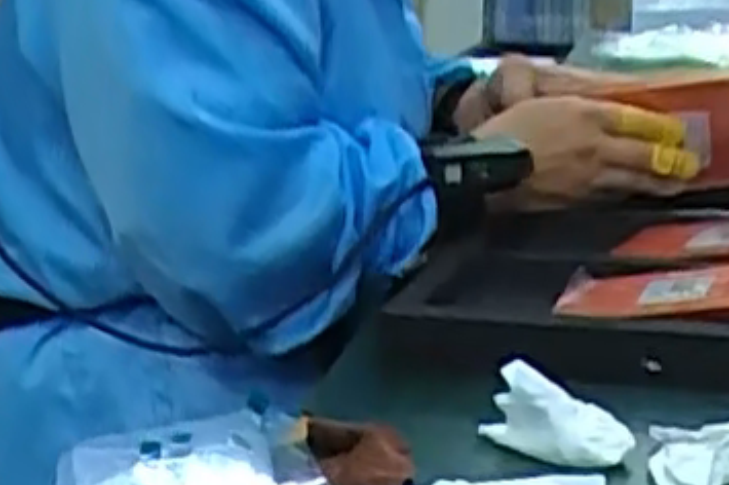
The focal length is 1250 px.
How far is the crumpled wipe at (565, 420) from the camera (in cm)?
55.4
